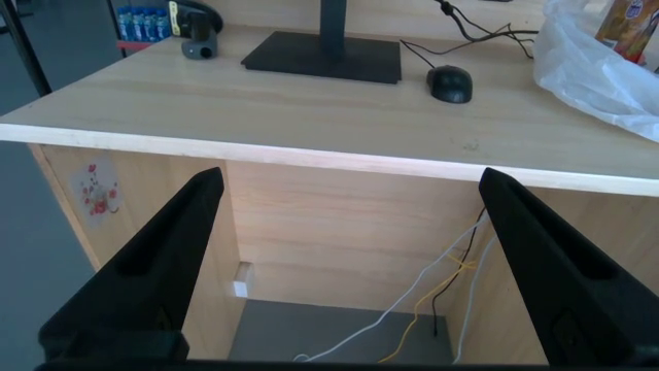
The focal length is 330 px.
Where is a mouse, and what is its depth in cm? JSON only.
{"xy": [449, 78], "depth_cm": 41.0}
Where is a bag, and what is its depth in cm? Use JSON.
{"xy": [602, 86], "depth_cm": 36.9}
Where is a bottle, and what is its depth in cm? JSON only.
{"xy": [138, 15], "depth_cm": 150.7}
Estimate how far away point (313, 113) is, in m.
0.347
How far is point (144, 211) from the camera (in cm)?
52.5
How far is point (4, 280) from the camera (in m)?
1.264
